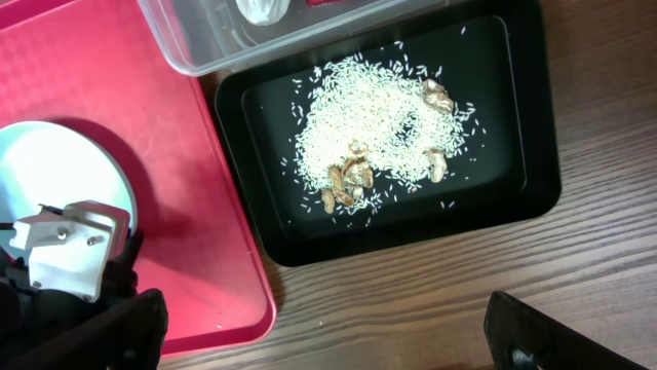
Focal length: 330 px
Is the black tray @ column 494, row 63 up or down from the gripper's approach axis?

up

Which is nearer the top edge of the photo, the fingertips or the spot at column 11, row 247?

the spot at column 11, row 247

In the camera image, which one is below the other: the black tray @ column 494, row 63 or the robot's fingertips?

the robot's fingertips

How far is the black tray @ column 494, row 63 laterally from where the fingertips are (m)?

0.147 metres to the right

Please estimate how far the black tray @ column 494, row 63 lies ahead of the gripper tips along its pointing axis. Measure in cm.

23.9 centimetres

